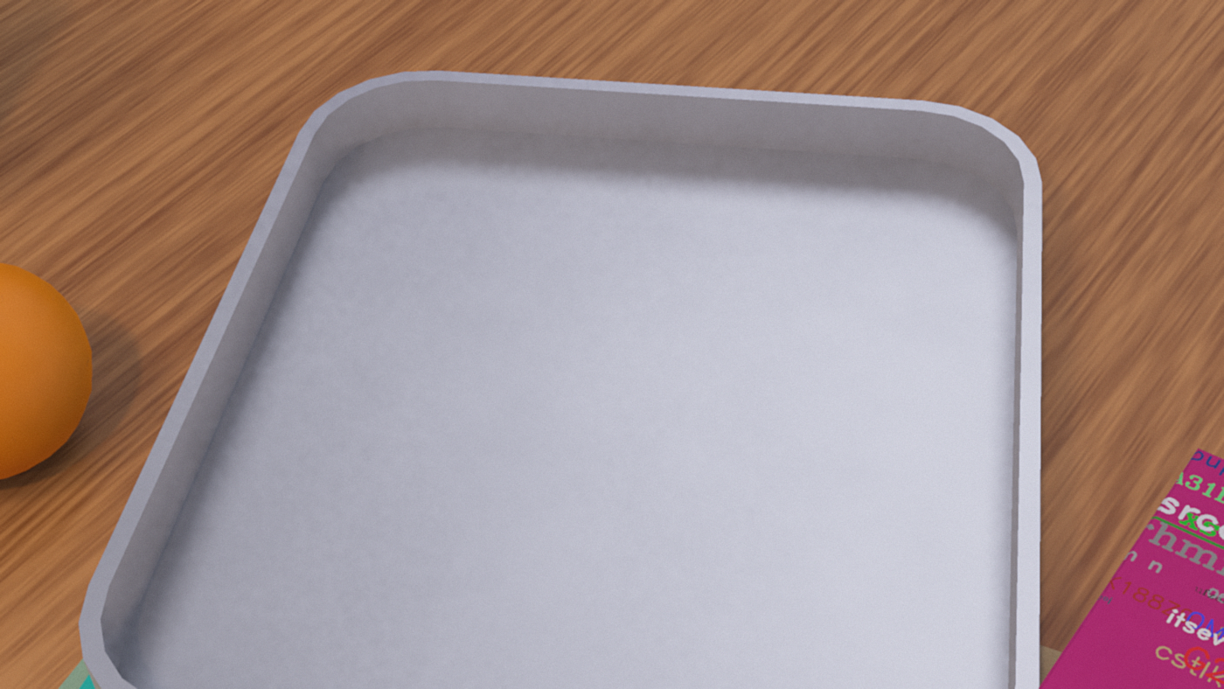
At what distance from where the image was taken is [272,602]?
0.467m

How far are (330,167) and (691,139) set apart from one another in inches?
4.55

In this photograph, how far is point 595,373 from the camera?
519 mm

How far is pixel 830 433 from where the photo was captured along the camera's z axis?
499 mm

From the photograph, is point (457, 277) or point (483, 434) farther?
point (457, 277)

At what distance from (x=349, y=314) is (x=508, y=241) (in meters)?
0.054

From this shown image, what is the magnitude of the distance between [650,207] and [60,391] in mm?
187

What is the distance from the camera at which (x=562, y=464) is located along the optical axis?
495 millimetres

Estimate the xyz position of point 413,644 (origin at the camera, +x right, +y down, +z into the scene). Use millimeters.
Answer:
(-49, 74, 455)

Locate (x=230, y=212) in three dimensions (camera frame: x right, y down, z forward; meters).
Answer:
(-0.121, -0.042, 0.583)

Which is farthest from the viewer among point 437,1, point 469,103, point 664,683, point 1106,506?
point 437,1

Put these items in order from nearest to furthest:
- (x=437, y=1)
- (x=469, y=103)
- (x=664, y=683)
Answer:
(x=664, y=683) → (x=469, y=103) → (x=437, y=1)

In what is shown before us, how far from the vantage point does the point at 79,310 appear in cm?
55.4

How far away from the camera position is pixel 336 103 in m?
0.584

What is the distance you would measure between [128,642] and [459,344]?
0.420 feet

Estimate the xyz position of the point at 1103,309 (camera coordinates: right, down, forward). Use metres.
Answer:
(0.142, -0.010, 0.533)

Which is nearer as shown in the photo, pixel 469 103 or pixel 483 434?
pixel 483 434

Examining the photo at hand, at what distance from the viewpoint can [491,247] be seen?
560 millimetres

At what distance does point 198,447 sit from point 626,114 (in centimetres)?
17.7

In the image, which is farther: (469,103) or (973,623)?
(469,103)

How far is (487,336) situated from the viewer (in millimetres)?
532

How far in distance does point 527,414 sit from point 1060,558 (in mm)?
147

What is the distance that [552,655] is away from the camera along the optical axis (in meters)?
0.451
